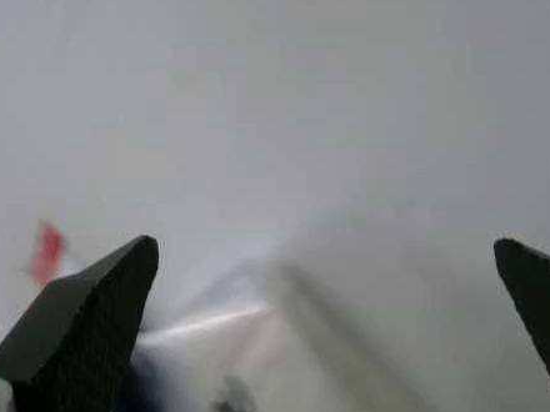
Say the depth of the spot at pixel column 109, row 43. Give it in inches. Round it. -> 12 in
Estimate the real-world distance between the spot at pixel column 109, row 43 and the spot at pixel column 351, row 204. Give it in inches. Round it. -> 8 in
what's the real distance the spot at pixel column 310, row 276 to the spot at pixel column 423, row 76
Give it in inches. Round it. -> 5 in
